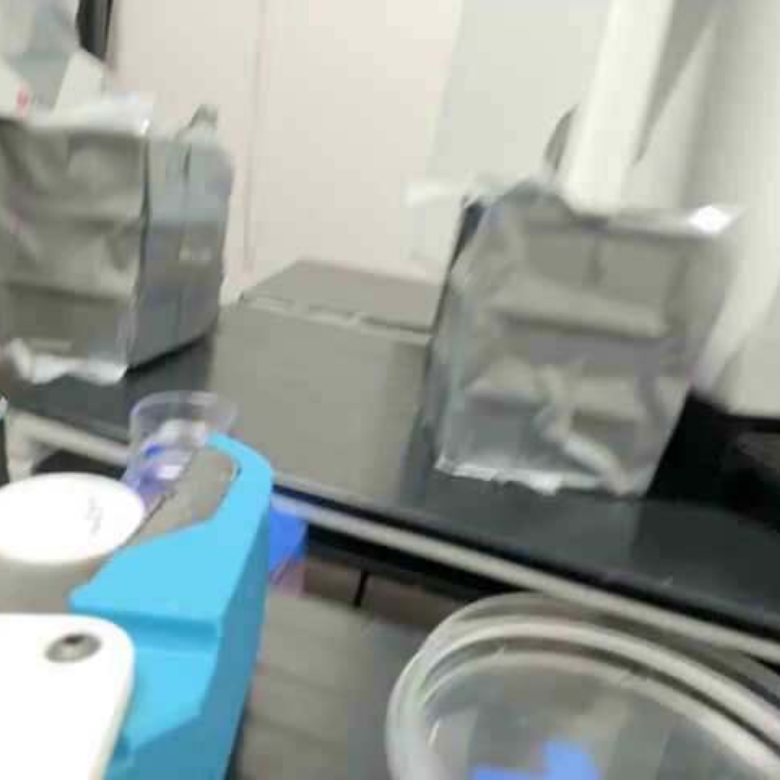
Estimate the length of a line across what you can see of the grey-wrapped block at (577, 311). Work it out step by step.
Physical size ≈ 11.1 cm
Opposite edges: (552, 489), (591, 214)
Size in the image = √((591 - 552)² + (489 - 214)²) = 278 px
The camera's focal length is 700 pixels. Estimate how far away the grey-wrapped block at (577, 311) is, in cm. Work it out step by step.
Depth = focal length × physical size / size in the image = 700 × 11.1 / 278 = 27.9 cm
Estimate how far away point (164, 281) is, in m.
0.353
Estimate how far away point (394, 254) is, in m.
1.095
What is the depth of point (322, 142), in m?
1.083
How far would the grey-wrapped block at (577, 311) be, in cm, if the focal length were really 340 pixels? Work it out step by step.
Depth = focal length × physical size / size in the image = 340 × 11.1 / 278 = 13.6 cm
